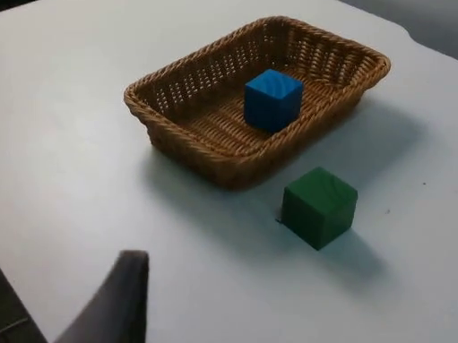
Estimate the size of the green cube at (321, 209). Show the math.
Physical size ≈ 7.6 cm
Opposite edges: (289, 184), (348, 229)
Size in the image = √((348 − 289)² + (229 − 184)²) = 74 px
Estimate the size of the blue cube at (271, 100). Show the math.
Physical size ≈ 7.1 cm
Opposite edges: (262, 129), (281, 72)
Size in the image = √((281 − 262)² + (129 − 72)²) = 60 px
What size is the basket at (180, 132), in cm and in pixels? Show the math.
Physical size ≈ 29.2 cm
Opposite edges: (159, 150), (364, 45)
Size in the image = √((364 − 159)² + (150 − 45)²) = 230 px
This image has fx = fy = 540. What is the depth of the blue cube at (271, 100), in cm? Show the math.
Depth = focal length × physical size ÷ size in the image = 540 × 7.1 ÷ 60 = 63.9 cm
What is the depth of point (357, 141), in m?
0.652
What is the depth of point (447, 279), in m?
0.495
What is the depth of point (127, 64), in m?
0.806
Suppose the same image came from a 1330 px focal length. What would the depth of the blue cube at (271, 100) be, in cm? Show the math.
Depth = focal length × physical size ÷ size in the image = 1330 × 7.1 ÷ 60 = 157.4 cm
